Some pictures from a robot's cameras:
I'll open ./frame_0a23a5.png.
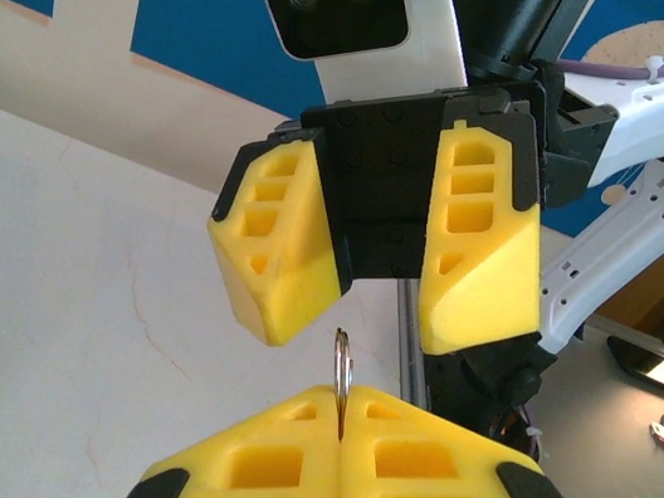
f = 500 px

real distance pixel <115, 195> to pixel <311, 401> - 61.2 cm.
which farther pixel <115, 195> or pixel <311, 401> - Pixel <115, 195>.
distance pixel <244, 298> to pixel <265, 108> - 62.8 cm.
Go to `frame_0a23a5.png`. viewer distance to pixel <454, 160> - 13.5 cm.
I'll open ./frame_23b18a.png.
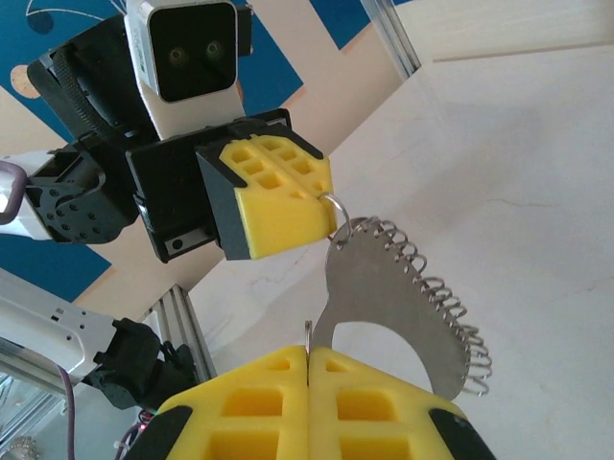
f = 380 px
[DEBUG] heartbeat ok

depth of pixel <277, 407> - 7.2 cm.
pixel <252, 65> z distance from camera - 74.0 cm.
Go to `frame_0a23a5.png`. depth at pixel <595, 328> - 83.5 cm.
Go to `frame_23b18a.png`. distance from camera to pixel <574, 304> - 32.0 cm.
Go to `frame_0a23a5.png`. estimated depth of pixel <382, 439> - 7.2 cm.
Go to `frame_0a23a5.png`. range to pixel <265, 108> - 71.0 cm.
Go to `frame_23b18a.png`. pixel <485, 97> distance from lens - 60.1 cm.
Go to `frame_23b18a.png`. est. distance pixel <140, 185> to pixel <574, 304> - 35.0 cm.
